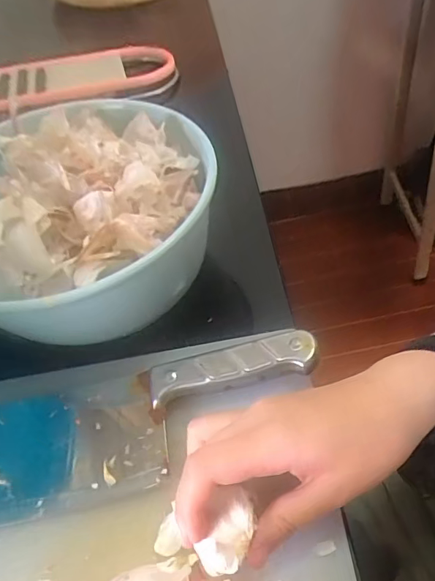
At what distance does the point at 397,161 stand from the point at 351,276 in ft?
1.231

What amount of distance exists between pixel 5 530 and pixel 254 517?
0.154 metres

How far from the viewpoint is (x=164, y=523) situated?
0.792ft

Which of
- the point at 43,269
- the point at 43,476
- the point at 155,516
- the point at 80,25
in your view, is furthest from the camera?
the point at 80,25

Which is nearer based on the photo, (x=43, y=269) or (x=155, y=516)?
(x=155, y=516)

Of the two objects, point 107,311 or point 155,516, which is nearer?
point 155,516

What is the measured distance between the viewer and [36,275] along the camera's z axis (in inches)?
12.60

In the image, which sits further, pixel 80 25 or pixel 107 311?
pixel 80 25

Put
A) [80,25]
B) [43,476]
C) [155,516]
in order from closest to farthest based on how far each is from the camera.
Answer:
1. [155,516]
2. [43,476]
3. [80,25]

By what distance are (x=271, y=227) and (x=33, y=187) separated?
129.7 centimetres

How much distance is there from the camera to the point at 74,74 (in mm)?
677

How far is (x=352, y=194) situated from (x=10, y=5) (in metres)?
0.978

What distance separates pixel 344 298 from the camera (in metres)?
1.407

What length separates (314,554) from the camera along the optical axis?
0.212 m

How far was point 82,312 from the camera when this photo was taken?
0.298 meters

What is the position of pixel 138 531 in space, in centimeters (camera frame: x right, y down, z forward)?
(-4.4, 13.6, 24.3)

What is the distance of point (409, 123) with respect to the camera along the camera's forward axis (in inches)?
56.45

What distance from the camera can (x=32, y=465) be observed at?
284mm

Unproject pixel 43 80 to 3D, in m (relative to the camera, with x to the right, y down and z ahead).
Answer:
(-0.193, -0.226, 0.678)

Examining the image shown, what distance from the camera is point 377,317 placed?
133.5 cm

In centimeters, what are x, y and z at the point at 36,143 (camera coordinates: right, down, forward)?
(-11.2, -8.5, 36.6)

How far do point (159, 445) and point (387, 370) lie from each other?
0.142 m

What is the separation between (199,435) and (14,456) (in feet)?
0.428
